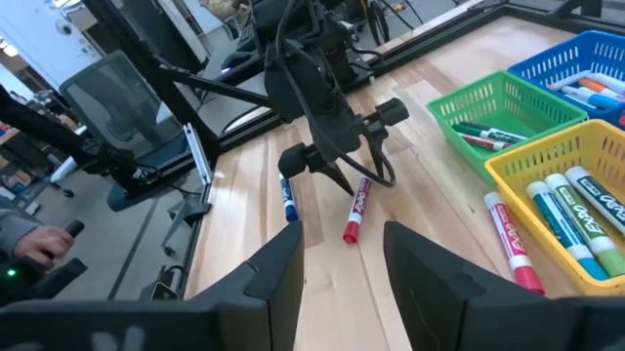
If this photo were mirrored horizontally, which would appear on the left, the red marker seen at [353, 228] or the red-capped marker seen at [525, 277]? the red-capped marker
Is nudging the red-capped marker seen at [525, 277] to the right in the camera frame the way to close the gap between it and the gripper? no
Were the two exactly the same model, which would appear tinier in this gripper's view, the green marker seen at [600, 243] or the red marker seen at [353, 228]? the red marker
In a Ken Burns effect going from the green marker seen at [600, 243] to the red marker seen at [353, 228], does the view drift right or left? left
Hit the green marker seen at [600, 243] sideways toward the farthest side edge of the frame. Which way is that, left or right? left
